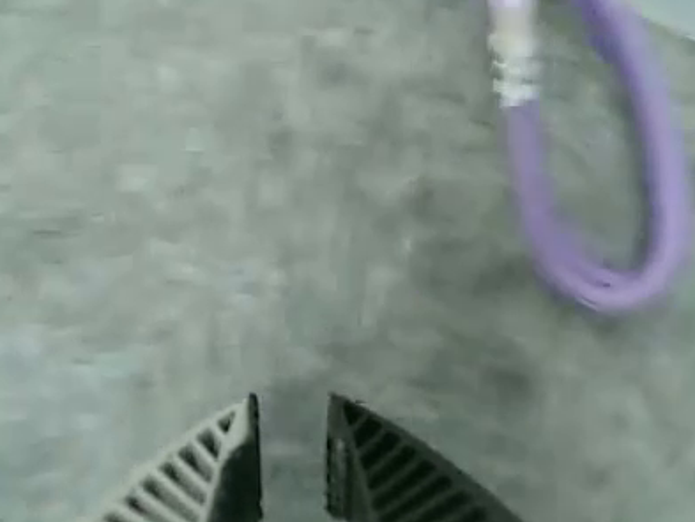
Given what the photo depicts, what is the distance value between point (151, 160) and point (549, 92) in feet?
0.302

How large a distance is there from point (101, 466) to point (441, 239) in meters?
0.082

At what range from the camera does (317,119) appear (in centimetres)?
17.6

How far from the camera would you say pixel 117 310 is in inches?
6.09

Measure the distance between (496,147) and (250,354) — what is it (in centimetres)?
7.3

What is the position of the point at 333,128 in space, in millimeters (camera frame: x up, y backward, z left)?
(29, -176, 3)

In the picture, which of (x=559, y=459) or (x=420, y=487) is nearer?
(x=420, y=487)

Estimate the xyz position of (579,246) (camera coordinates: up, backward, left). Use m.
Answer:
(0.003, -0.177, -0.051)

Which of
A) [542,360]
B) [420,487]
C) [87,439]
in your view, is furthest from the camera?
[542,360]

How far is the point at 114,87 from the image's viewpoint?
0.170 meters

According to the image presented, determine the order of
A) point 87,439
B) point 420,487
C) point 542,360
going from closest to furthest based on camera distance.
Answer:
point 420,487
point 87,439
point 542,360

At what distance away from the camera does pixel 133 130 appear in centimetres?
16.7

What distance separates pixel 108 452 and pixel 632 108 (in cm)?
13.9

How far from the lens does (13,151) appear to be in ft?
0.529

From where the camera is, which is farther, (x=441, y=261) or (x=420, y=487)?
(x=441, y=261)

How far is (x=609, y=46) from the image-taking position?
19.6 cm

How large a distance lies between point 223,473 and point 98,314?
5.8 cm

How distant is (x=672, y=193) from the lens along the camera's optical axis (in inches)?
7.19

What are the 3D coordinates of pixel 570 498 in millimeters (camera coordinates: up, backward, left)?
(-47, -159, -44)

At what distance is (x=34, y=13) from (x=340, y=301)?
0.090 metres

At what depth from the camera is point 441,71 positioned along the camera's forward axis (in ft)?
0.607

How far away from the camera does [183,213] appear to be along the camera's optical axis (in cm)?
16.3
